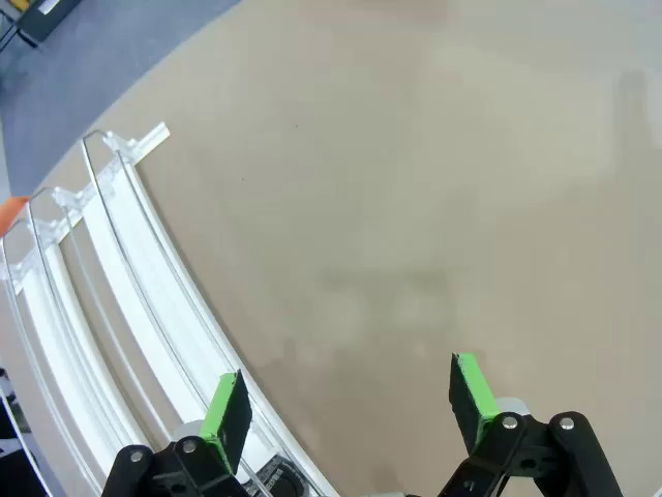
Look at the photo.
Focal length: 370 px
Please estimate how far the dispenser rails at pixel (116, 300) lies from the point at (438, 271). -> approximately 0.249 meters
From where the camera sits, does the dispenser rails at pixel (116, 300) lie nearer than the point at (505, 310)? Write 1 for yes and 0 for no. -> 0
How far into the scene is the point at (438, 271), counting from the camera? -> approximately 0.241 meters
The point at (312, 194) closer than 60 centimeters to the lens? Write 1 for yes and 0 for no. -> 1
